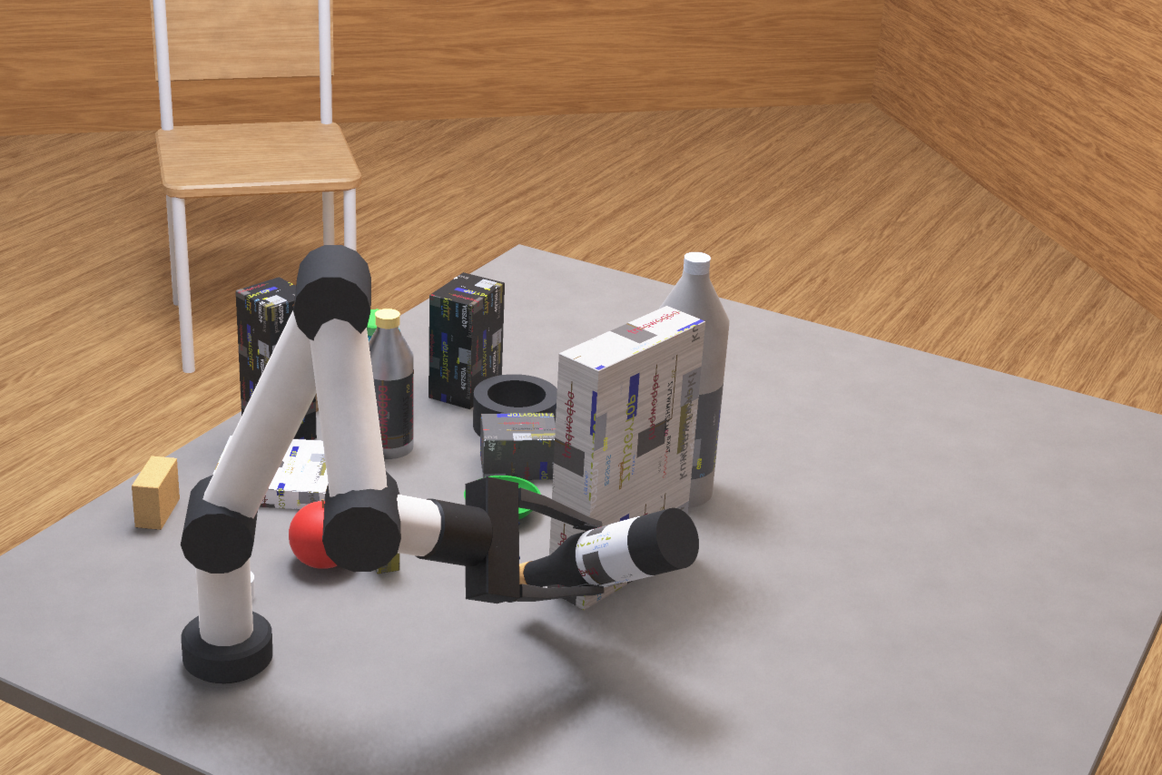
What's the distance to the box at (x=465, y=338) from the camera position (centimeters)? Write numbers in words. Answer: Two hundred nineteen centimetres.
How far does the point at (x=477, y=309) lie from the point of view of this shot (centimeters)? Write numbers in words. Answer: Two hundred eighteen centimetres.
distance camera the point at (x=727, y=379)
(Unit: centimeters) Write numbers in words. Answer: Two hundred thirty-five centimetres.
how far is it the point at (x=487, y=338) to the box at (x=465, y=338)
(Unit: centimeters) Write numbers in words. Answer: Five centimetres.
